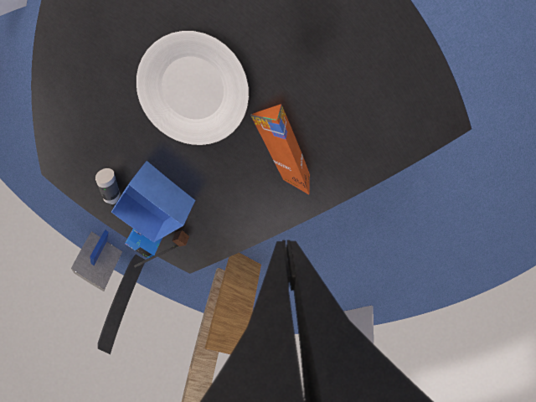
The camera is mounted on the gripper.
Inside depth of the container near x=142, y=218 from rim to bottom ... 7 centimeters
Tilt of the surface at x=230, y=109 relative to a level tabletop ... 22 deg
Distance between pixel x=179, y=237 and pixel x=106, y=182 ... 25 centimeters
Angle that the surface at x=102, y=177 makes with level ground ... 90 deg
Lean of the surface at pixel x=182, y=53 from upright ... 67 deg
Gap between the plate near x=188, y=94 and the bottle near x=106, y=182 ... 22 centimeters
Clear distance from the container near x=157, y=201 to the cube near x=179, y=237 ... 5 centimeters
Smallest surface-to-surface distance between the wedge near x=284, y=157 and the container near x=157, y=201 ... 21 centimeters
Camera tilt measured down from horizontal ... 42 deg
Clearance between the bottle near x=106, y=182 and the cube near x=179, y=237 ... 19 centimeters
